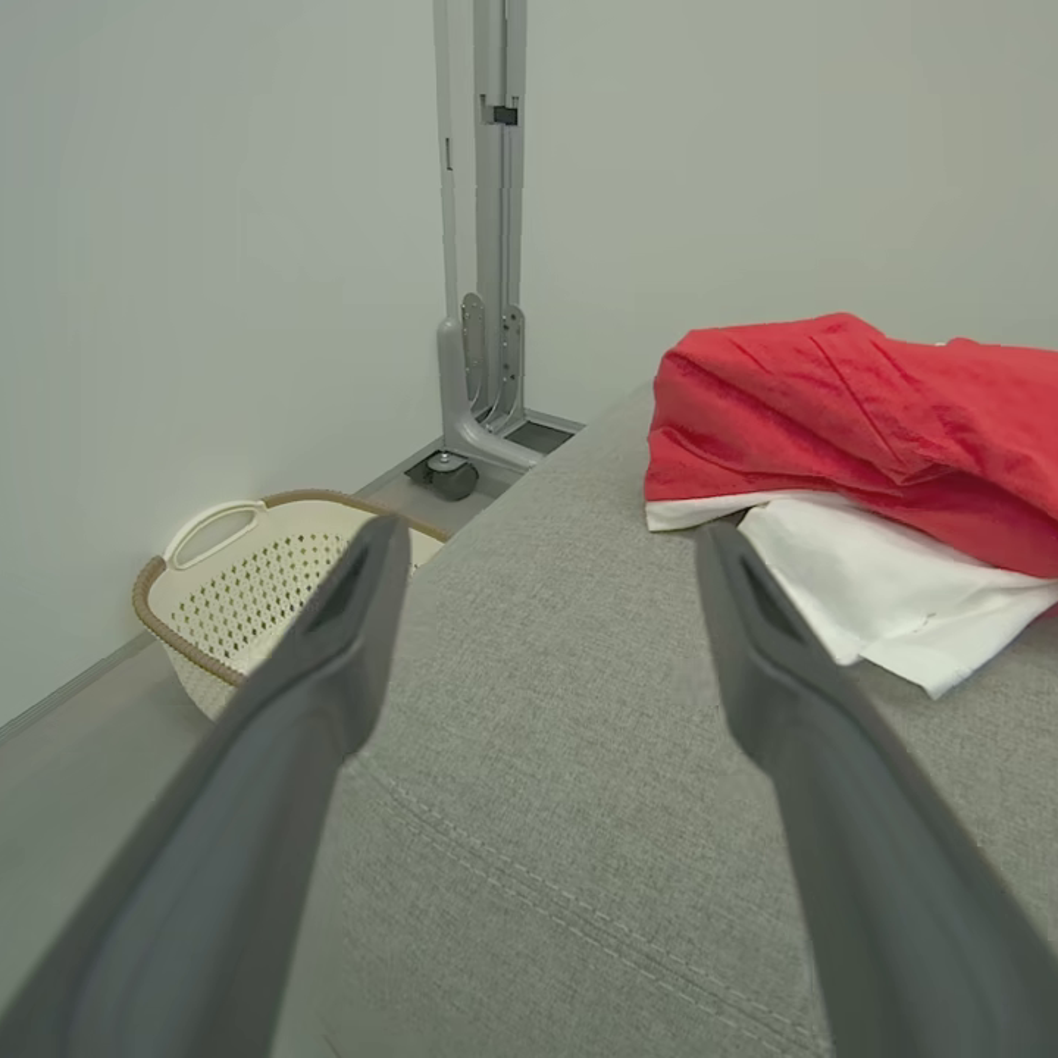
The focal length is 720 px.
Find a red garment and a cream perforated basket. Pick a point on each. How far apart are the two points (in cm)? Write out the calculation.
Red garment: pixel (1036, 453), depth ≈ 25.8 cm
Cream perforated basket: pixel (219, 600), depth ≈ 70.1 cm
Gap in the image plane ≈ 49.7 cm
Depth gap = 70.1 - 25.8 = 44.3 cm
Distance = √(gap in the image plane² + depth gap²) = √(49.7² + 44.3²) = 66.6 cm
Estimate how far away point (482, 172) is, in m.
0.911
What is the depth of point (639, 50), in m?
0.774
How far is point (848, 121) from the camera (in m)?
0.710
